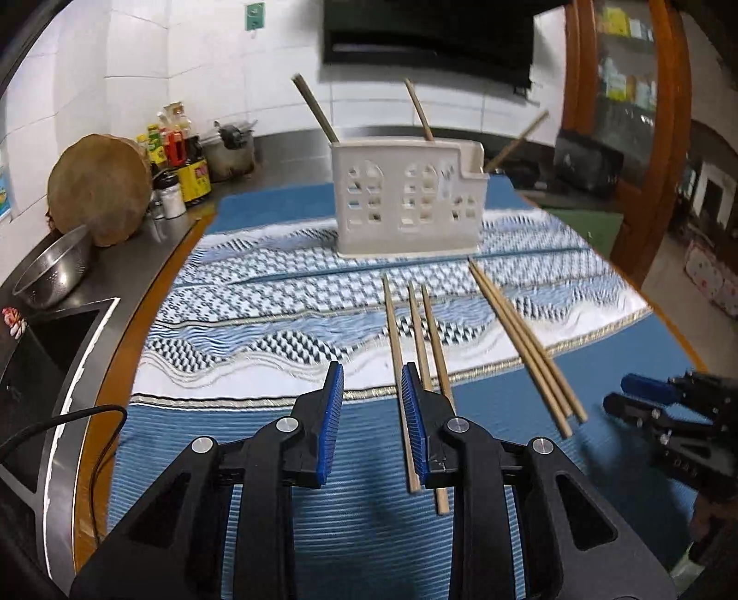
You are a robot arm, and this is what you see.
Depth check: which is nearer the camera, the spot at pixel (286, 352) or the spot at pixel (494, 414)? the spot at pixel (494, 414)
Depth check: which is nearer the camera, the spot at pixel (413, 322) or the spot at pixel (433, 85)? the spot at pixel (413, 322)
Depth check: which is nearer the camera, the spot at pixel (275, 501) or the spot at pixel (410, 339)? the spot at pixel (275, 501)
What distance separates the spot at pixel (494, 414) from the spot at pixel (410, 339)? 4.1 in
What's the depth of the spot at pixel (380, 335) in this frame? 10.4 in
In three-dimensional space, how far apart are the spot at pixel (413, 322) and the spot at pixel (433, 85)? 43.7 in
